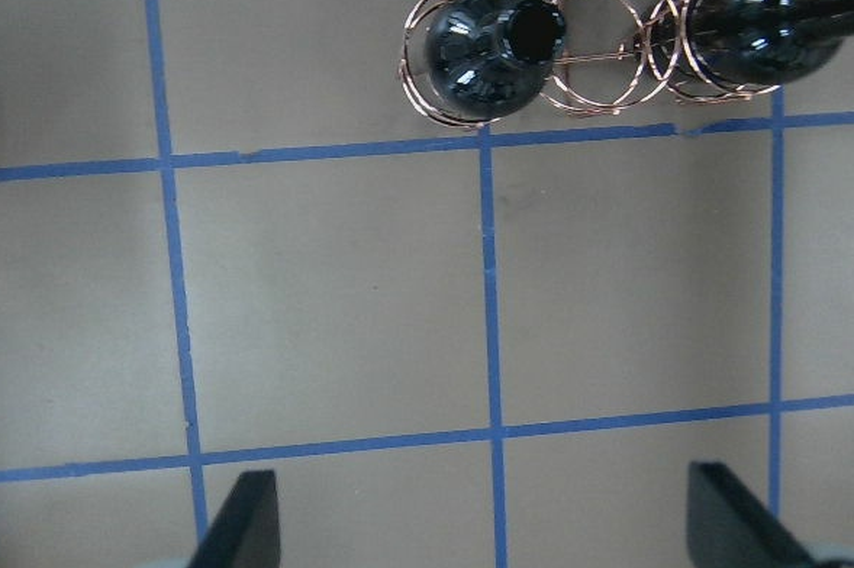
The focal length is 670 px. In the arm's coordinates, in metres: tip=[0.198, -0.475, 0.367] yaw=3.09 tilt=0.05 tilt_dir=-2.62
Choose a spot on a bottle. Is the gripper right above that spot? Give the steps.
Bottle: at (493, 41)
Where the gripper would land: (425, 276)
Error right in the picture: about 0.024 m
Error up in the picture: about 0.132 m
Picture right, in the arm's axes = (cos(yaw), sin(yaw)) = (cos(3.09), sin(3.09)) = (-0.999, 0.052)
Picture up, in the arm's axes = (-sin(yaw), cos(yaw)) = (-0.052, -0.999)
Move = error right * picture right + error up * picture up = 0.024 * (-0.999, 0.052) + 0.132 * (-0.052, -0.999) = (-0.031, -0.131) m
Target = tip + move = (0.198, -0.475) + (-0.031, -0.131) = (0.167, -0.606) m
Length of the move = sqrt((-0.031)^2 + (-0.131)^2) = 0.135 m
Lined up (within 0.02 m)? 0.135 >= 0.02, so no
